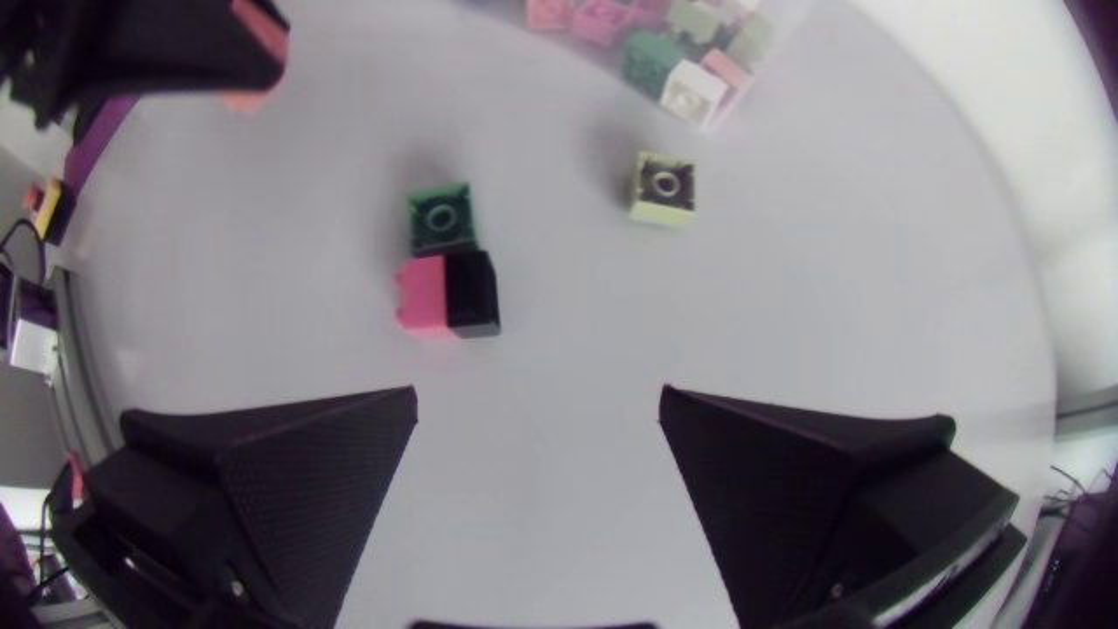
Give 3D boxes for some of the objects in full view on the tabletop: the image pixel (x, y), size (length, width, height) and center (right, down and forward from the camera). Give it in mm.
- black toy block: [470, 276]; [34, 21, 31]; [-37, -6, 175] mm

